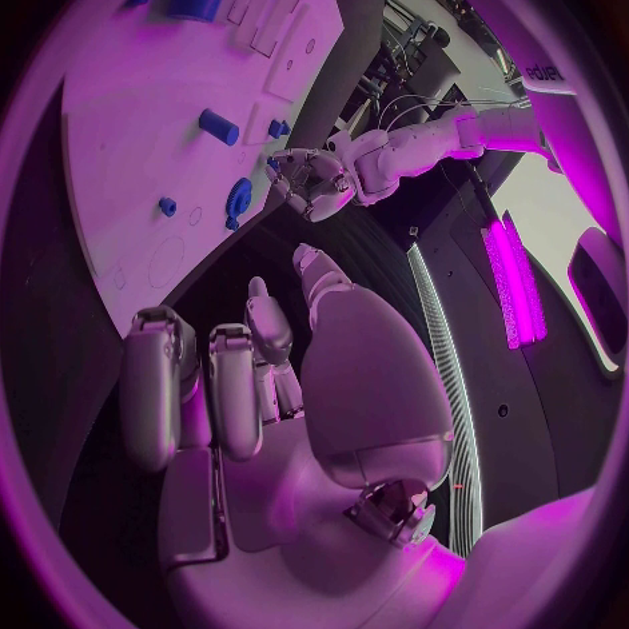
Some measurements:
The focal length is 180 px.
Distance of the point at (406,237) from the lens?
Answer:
119.1 in
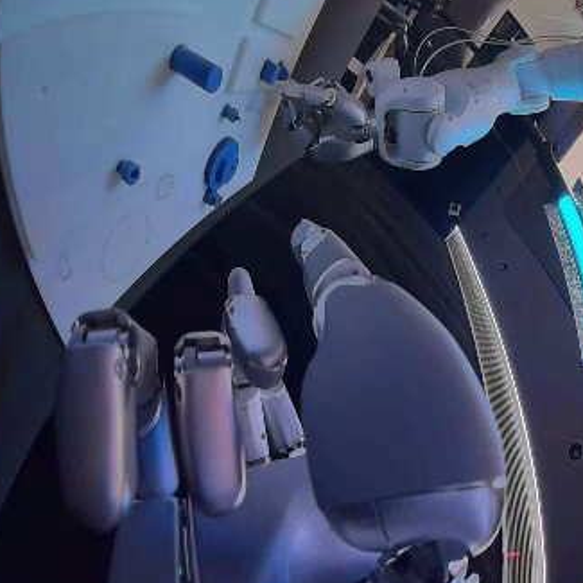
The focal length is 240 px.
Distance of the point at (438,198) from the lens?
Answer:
112.7 in
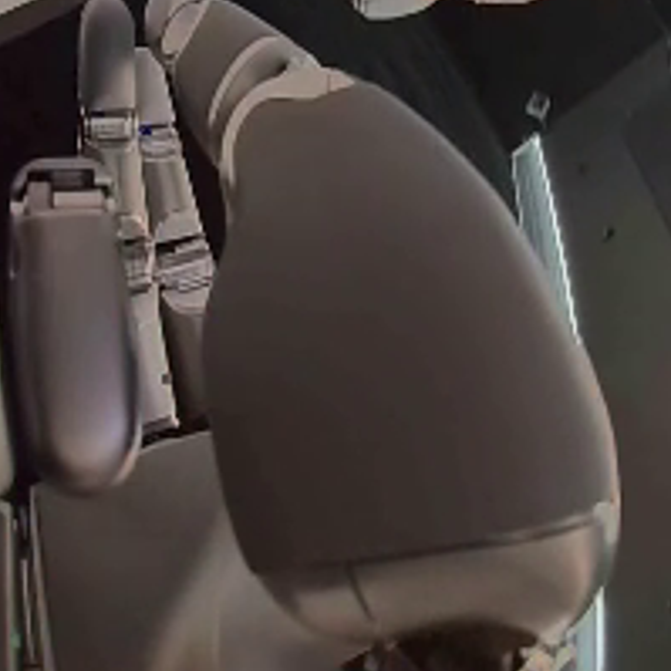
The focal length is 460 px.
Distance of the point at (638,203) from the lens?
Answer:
89.0 in
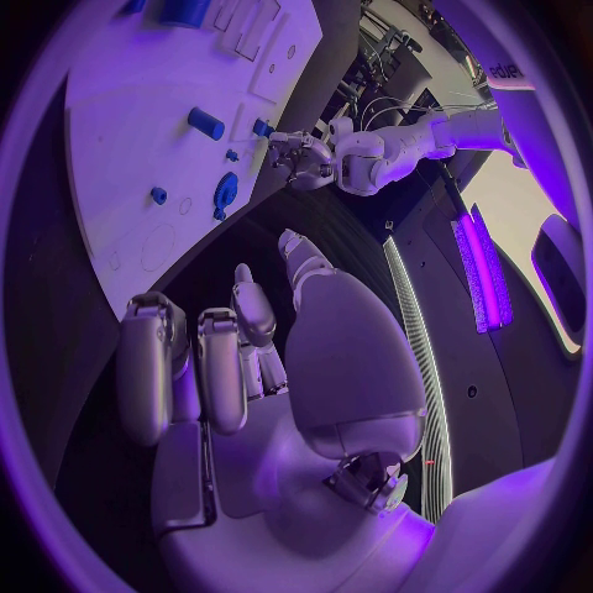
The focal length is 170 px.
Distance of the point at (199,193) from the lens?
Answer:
8.4 in
